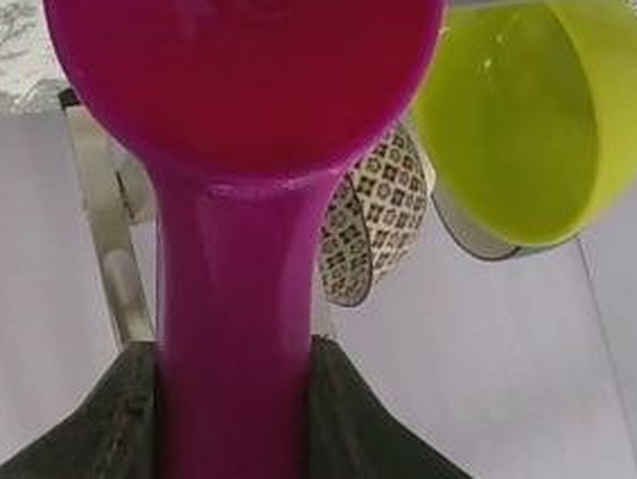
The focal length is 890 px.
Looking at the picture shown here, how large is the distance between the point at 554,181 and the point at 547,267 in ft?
1.204

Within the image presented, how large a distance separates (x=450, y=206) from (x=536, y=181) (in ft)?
0.470

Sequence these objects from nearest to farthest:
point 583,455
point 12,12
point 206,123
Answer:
point 206,123 < point 12,12 < point 583,455

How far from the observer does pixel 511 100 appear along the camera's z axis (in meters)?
0.364

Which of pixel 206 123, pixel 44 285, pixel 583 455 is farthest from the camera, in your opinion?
pixel 583 455

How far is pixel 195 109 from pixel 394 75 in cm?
2.5

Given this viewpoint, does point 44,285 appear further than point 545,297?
No

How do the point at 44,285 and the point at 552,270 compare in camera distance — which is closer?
the point at 44,285

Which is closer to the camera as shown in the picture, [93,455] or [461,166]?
[93,455]

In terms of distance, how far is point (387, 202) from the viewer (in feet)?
1.300

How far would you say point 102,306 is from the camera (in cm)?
53.3

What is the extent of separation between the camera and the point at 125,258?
0.459 m

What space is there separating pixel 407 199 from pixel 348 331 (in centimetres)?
21.4

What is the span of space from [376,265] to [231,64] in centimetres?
30.0

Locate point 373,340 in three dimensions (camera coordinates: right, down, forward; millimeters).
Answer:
(37, 68, 612)

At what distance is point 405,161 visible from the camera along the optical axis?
0.404 metres

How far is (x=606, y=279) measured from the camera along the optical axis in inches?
27.67

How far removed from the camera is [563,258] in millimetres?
702

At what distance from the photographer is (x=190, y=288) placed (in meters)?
0.114

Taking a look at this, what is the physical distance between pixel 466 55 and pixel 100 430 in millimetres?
300

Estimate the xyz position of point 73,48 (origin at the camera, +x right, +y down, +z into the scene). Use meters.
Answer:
(-0.030, -0.023, 0.105)

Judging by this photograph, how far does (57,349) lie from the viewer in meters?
0.517

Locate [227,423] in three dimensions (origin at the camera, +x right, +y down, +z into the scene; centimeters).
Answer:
(-1.2, 2.4, 11.7)
